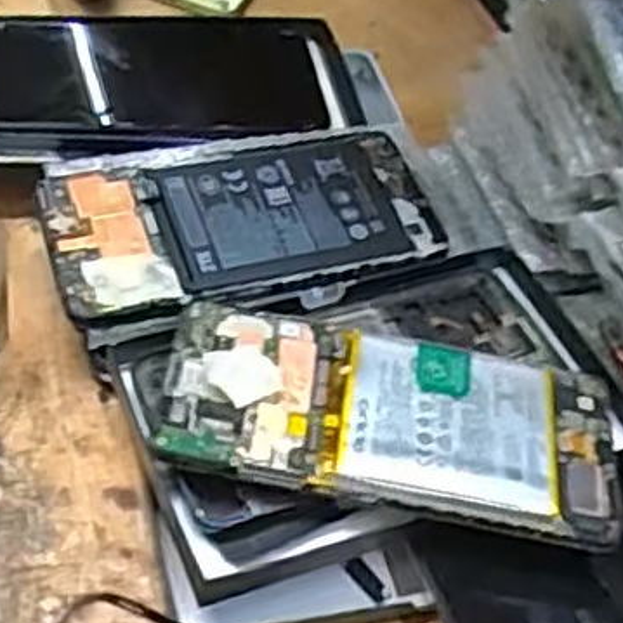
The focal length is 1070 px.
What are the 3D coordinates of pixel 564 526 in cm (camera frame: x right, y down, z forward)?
(8.1, 6.9, 35.8)

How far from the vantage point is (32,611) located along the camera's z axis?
357 mm

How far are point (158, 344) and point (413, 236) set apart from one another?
4.79 inches

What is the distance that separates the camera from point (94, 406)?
1.346ft

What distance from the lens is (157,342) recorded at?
394 mm

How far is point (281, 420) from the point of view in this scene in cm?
37.0

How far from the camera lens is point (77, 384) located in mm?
413

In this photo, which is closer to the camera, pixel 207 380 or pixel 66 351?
pixel 207 380

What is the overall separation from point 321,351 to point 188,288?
2.38 inches

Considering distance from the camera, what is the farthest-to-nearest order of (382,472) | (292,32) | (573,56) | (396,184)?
(292,32) → (396,184) → (573,56) → (382,472)

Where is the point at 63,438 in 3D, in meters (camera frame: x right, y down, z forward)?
(-0.093, 0.047, 0.399)

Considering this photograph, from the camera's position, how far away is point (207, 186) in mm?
441

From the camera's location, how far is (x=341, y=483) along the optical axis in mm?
358

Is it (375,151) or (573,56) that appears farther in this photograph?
(375,151)

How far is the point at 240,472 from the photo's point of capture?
35.7 centimetres

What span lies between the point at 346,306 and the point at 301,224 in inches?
1.65

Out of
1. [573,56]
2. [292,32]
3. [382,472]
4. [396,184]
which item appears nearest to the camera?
[382,472]

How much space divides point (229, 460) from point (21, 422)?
0.301 ft

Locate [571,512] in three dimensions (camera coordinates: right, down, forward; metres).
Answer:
(0.084, 0.065, 0.360)

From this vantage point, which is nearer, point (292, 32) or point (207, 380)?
point (207, 380)

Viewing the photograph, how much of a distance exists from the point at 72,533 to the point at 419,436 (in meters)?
0.125

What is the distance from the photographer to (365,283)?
43.1 centimetres
